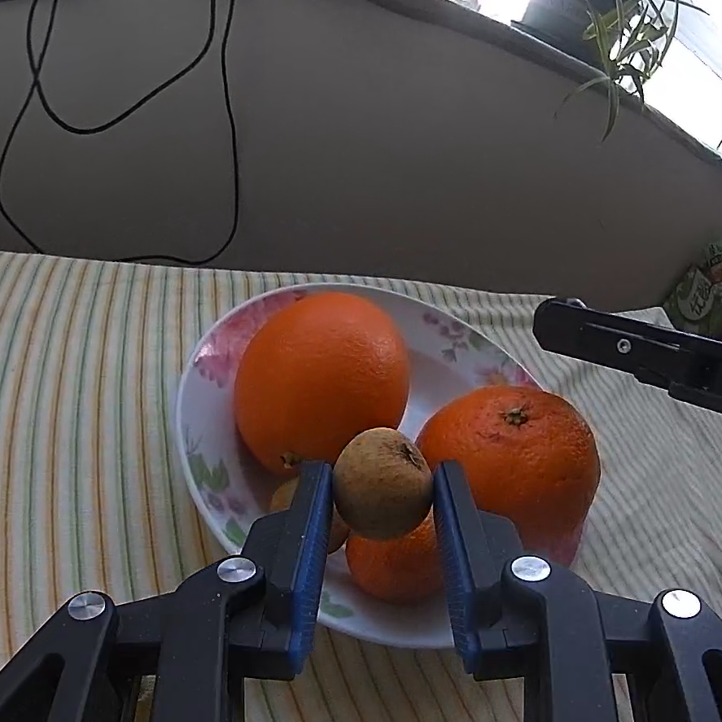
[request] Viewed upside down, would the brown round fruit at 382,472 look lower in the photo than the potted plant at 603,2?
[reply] no
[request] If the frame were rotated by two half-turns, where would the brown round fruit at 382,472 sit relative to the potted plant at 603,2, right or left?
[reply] left
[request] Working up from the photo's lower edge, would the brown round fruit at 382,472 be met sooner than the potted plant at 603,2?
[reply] yes
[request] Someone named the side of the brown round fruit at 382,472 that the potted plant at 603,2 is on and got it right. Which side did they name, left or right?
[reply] right
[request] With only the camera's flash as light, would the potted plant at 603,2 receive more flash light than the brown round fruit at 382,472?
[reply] no
